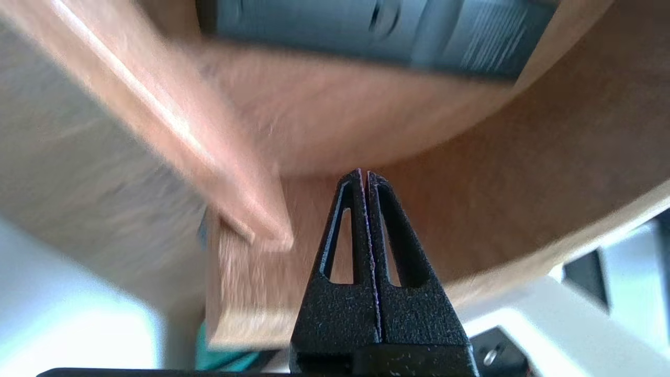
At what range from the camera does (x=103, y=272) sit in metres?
0.867

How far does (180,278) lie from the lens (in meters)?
0.954

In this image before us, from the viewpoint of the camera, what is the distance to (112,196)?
0.760m

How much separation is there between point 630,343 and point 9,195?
987mm

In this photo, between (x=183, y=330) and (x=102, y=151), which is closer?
(x=102, y=151)

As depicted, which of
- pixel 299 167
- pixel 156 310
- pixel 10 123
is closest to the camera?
pixel 299 167

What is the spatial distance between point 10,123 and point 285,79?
2.364 feet

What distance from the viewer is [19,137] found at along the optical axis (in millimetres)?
638

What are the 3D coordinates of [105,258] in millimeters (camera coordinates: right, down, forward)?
(-577, 162, 845)

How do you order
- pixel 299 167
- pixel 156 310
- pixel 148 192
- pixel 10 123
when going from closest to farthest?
pixel 299 167 → pixel 10 123 → pixel 148 192 → pixel 156 310

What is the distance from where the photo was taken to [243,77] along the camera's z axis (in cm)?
18.2

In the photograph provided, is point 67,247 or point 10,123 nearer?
point 10,123

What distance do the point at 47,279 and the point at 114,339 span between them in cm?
21.0

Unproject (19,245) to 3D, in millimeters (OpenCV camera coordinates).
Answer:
(-672, 110, 714)

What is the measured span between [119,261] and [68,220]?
0.522 ft

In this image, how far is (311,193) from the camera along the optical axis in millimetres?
229

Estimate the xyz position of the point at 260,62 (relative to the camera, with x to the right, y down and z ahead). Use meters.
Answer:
(-0.040, -0.070, 0.179)

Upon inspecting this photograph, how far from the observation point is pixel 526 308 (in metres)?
0.252

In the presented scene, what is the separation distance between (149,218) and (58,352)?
0.317 meters

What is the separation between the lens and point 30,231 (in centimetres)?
75.3

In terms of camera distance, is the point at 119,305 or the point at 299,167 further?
the point at 119,305

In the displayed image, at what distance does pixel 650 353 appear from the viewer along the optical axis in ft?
0.632

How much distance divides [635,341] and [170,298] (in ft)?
3.442
